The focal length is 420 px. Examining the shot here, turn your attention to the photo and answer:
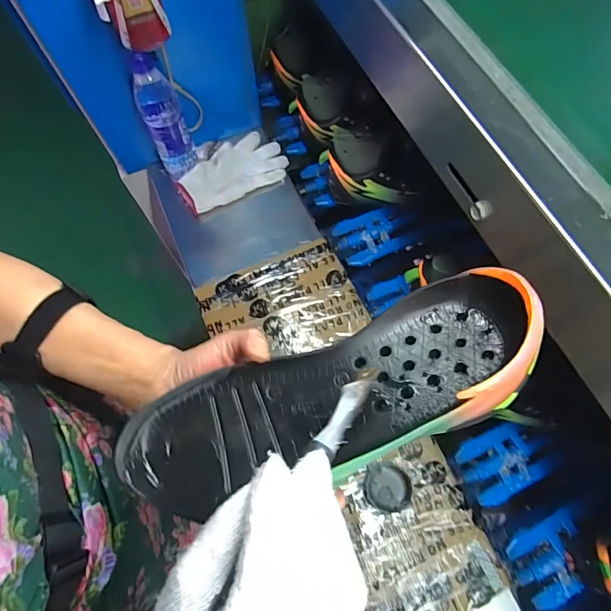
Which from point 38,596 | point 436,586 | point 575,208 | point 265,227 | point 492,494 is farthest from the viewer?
point 265,227

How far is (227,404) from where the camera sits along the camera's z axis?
302mm

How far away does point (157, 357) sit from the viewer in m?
0.34

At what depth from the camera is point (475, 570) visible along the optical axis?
1.770 feet

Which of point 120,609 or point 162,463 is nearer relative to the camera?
point 162,463

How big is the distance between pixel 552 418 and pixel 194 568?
53.7cm

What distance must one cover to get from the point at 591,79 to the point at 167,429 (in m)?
0.77

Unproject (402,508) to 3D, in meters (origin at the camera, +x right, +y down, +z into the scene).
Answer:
(0.129, 0.270, 0.554)

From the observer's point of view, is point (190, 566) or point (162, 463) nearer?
point (190, 566)

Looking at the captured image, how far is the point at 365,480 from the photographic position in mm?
570

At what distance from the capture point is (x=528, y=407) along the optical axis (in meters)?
0.56

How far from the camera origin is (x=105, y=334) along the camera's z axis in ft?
1.12

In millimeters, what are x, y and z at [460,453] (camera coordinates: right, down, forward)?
(232, 222, 627)

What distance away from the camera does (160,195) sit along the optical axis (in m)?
0.85

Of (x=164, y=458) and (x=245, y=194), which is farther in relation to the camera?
(x=245, y=194)

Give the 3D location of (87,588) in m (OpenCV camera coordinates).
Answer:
(-0.164, 0.213, 0.314)

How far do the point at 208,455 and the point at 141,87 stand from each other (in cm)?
57.3

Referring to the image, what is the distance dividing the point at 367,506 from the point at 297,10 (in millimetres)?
765

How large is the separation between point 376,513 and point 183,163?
0.66m

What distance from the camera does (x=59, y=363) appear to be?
1.104ft

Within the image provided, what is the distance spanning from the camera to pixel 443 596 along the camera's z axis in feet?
1.74

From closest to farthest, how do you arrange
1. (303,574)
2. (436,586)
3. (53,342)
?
(303,574), (53,342), (436,586)

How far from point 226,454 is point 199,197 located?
0.54 metres
